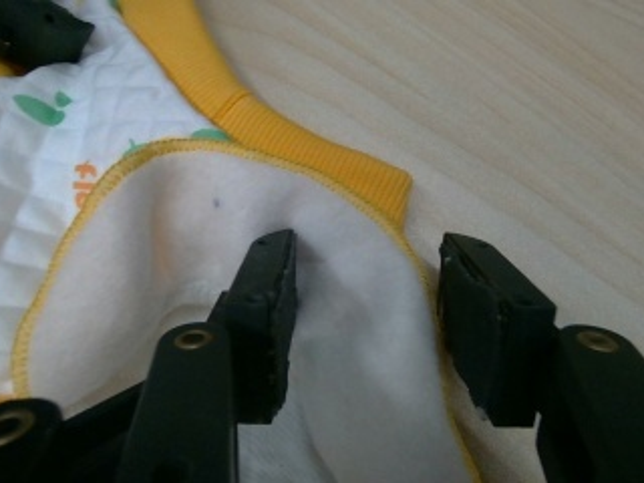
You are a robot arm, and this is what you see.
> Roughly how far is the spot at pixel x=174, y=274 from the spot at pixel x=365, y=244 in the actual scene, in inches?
The Euclidean distance from the spot at pixel x=174, y=274 to the spot at pixel x=365, y=244 measures 1.8 inches.
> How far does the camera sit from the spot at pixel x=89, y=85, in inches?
In camera coordinates, the spot at pixel x=89, y=85 has a depth of 4.8 inches.
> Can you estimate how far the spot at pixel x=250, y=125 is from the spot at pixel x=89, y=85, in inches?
The real-world distance between the spot at pixel x=89, y=85 and the spot at pixel x=250, y=125 is approximately 1.9 inches.
